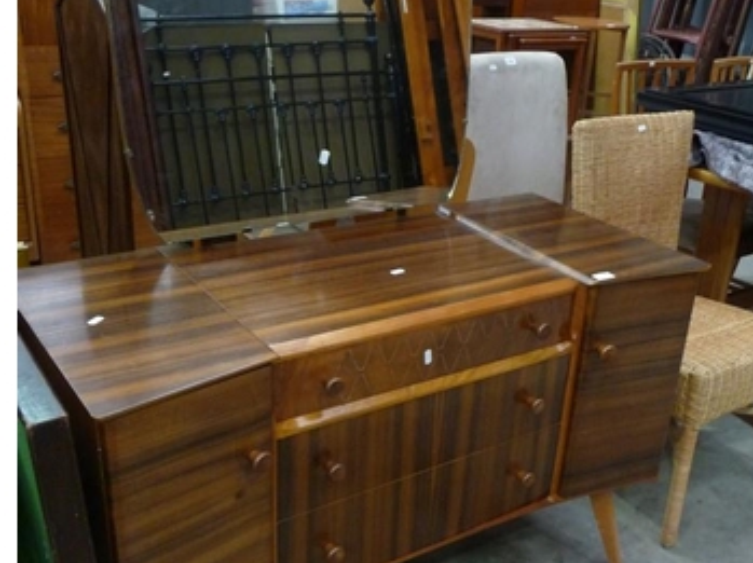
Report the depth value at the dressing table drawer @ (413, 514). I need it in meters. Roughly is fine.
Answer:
2.25 m.
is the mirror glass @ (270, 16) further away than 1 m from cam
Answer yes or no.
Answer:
Yes.
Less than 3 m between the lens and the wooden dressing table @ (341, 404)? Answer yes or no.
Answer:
Yes.
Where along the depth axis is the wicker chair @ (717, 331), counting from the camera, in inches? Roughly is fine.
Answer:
113 in.
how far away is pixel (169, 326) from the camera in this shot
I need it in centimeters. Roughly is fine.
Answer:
201 cm.
